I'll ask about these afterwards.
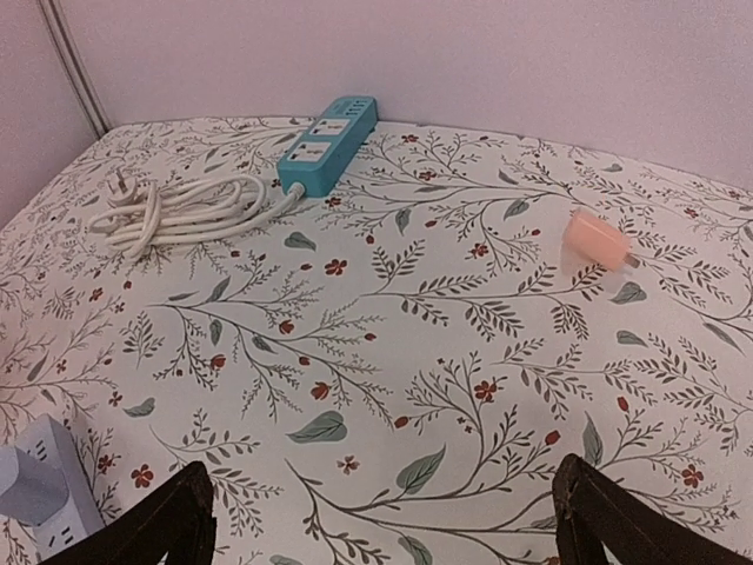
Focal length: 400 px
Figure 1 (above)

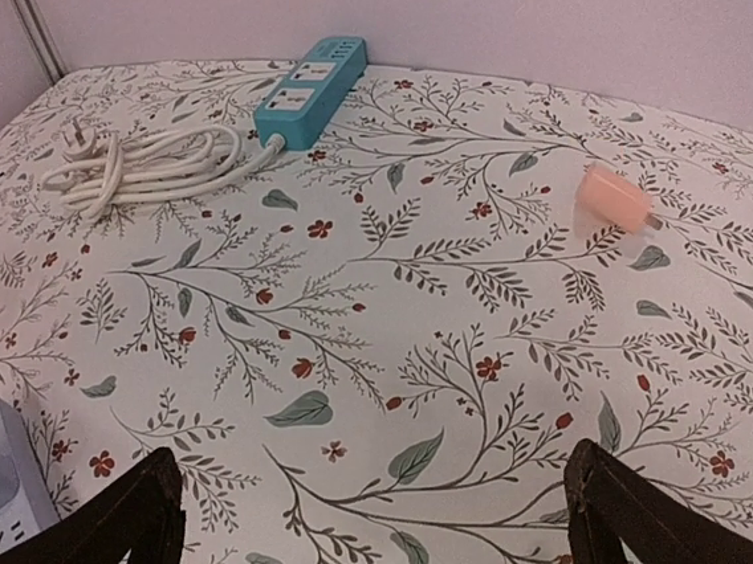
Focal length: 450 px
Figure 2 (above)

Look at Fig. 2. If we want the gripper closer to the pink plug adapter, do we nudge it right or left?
right
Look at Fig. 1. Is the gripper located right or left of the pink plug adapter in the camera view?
left
